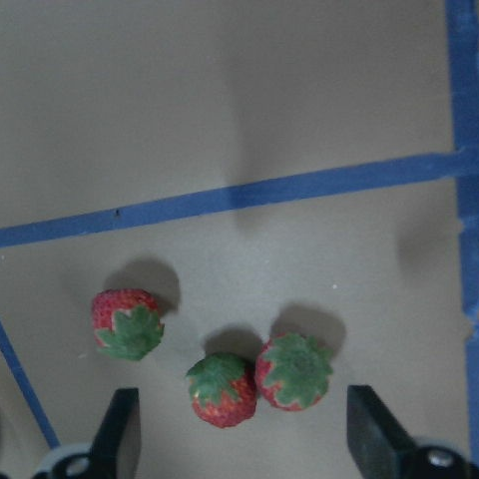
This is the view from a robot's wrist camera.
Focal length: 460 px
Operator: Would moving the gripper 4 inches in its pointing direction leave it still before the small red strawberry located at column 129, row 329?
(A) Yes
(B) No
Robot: B
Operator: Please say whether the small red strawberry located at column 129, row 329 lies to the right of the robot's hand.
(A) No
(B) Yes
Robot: A
